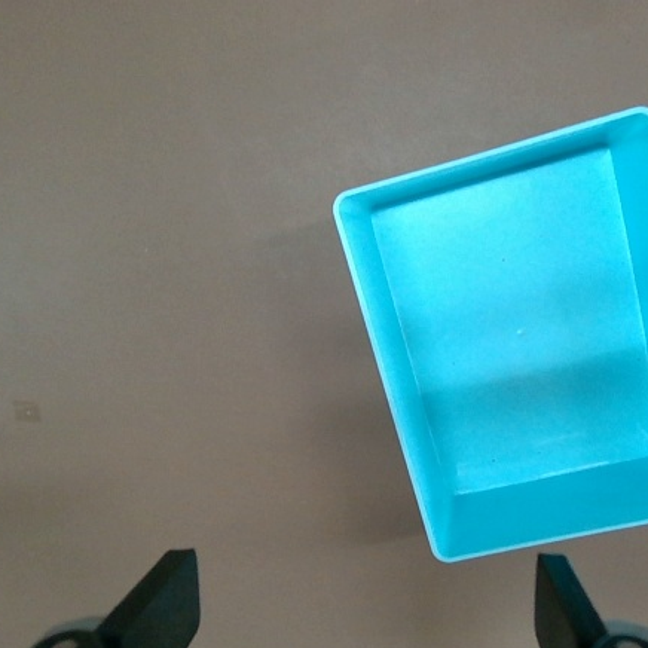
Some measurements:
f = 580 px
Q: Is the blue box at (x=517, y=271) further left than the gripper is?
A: no
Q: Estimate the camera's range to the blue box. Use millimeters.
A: approx. 527 mm
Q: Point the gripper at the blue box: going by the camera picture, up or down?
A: up
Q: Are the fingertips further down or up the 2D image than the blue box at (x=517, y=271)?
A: down
